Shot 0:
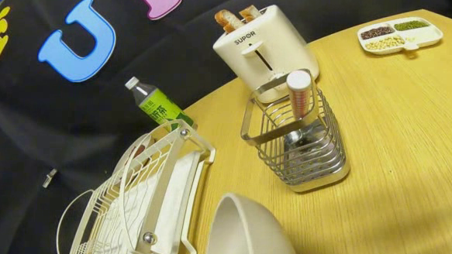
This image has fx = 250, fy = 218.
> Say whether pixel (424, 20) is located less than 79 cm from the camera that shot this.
yep
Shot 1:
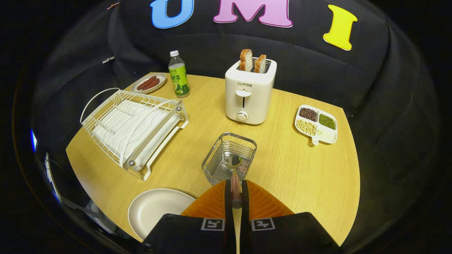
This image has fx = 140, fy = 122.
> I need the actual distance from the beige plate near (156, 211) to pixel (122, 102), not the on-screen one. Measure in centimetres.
56.1 cm
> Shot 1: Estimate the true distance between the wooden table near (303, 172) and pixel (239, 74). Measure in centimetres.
31.5 cm
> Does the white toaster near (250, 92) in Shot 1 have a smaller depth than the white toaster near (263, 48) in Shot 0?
yep
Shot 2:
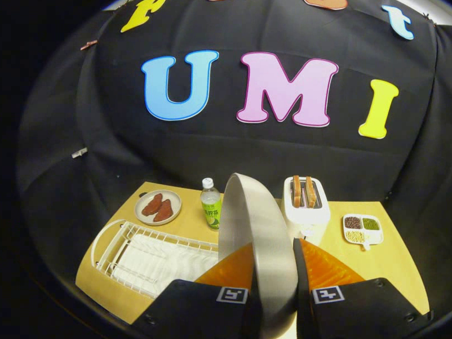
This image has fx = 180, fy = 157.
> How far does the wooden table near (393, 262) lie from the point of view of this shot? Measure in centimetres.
30.2 cm
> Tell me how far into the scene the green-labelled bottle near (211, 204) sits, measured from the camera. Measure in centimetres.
50.1 cm
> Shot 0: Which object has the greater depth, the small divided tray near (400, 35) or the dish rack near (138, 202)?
the dish rack
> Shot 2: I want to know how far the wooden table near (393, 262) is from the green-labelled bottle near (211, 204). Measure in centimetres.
60.0 cm
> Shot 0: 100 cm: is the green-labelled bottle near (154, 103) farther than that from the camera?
nope
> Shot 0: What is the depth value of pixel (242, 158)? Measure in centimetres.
38.7 cm
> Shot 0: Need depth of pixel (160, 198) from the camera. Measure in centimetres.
30.0 cm
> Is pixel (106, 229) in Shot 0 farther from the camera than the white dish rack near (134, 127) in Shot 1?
yep
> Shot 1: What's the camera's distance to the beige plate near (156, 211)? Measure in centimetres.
23.1 cm
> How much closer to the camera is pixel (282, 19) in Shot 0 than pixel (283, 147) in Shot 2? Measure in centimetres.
30.2 cm
